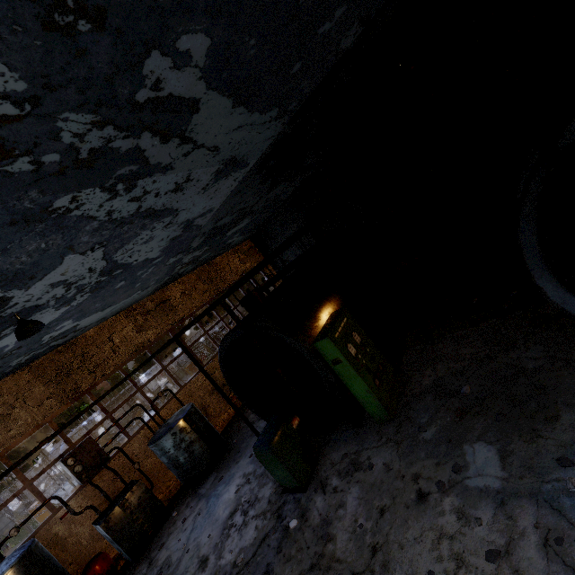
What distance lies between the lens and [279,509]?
21.2ft

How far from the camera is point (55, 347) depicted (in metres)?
10.1

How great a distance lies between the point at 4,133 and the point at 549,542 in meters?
7.11

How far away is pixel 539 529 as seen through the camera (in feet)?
11.1

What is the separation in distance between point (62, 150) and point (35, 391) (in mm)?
9845

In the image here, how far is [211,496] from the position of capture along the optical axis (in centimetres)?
890

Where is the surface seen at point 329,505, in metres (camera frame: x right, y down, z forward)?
(0.82, 4.30, 5.68)

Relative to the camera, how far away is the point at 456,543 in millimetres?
3807

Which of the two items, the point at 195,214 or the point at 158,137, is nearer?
the point at 158,137

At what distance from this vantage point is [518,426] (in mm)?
4523

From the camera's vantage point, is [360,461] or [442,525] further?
[360,461]

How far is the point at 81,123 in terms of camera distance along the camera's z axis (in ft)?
10.4

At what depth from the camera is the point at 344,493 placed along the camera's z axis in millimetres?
5664

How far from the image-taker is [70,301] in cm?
743

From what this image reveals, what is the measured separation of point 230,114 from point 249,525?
8.76m

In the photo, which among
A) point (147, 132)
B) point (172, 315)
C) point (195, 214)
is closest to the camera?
point (147, 132)

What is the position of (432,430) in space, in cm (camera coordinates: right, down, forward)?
(279, 275, 552)

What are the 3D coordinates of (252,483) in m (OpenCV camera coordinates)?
(-0.99, 5.48, 8.02)

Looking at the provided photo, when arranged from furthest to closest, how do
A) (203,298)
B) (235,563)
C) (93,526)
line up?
1. (203,298)
2. (93,526)
3. (235,563)

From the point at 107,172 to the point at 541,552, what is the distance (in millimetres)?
7215

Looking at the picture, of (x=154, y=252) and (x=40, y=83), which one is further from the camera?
(x=154, y=252)

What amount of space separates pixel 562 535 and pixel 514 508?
52 centimetres

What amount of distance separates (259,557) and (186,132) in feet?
26.4
